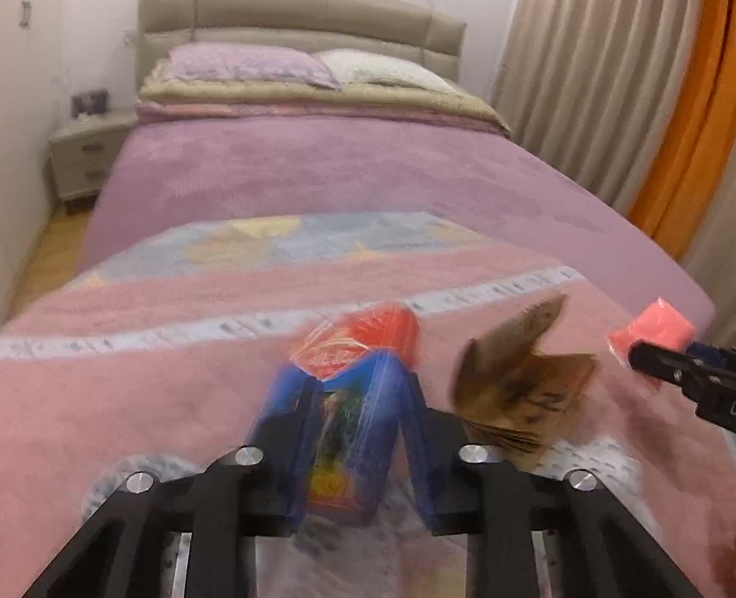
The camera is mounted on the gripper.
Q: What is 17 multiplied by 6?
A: 102
Q: What's the distance from my viewpoint to the spot at (x=296, y=545)? Roughly is fine.
A: About 12cm
Q: For this photo, is the spot at (x=275, y=62) or the pink blanket at (x=127, y=379) closer to the camera?
A: The pink blanket at (x=127, y=379)
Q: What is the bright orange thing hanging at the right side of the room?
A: A curtain
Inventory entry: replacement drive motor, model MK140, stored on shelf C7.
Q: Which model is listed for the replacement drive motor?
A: MK140
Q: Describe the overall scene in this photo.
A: A bedroom is seen from a gripper's camera, with its dark jaws around a shiny blue and red package in the foreground. A brown, crumpled paper-like item lies nearby on a pink patterned cover, and another gripper at the right holds a small pinkish-red item. Behind them are a bed with a purple cover and pillows, a nightstand on the left and curtains on the right.
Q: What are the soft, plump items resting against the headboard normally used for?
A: They are used to support a person's head while sleeping or resting.
